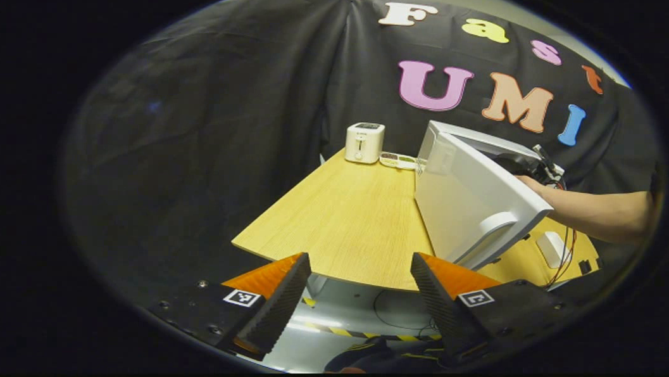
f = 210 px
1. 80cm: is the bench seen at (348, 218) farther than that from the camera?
No.
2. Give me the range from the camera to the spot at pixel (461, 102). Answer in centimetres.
64.4cm.
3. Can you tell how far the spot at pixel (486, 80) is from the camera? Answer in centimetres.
53.9cm.
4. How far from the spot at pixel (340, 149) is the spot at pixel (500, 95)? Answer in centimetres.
81.7cm.
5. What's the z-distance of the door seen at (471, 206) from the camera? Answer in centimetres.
24.3cm.
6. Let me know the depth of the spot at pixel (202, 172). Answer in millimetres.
476mm.
